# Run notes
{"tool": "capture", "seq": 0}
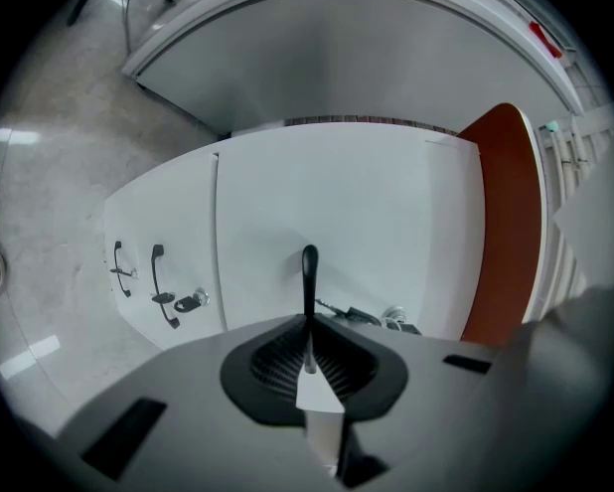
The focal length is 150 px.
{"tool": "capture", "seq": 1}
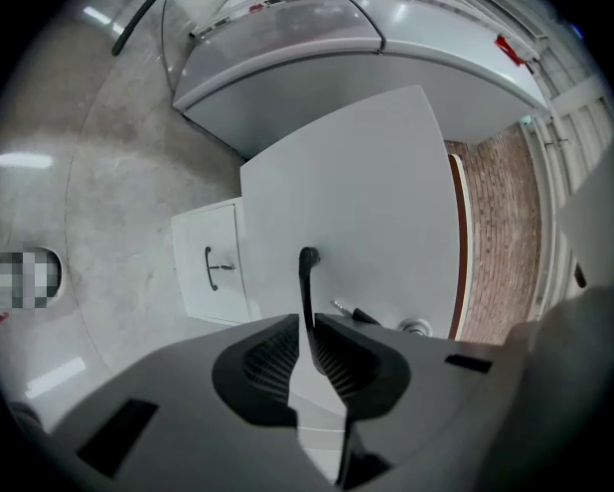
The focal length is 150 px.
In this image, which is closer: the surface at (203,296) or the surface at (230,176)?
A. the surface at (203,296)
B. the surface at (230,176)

A.

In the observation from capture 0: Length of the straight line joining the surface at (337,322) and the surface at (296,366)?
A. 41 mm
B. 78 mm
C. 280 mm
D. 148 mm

A.

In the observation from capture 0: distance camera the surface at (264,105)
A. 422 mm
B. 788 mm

A.

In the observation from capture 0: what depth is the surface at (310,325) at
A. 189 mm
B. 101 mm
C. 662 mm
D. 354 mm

B.

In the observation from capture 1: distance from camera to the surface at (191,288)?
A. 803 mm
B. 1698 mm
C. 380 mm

C.

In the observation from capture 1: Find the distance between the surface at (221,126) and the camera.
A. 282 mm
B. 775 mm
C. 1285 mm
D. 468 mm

D.

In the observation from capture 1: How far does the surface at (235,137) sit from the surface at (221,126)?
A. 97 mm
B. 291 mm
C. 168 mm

A.

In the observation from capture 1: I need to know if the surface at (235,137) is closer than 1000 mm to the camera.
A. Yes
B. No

A.

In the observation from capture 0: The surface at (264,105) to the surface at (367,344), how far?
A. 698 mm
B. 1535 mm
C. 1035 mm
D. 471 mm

A.

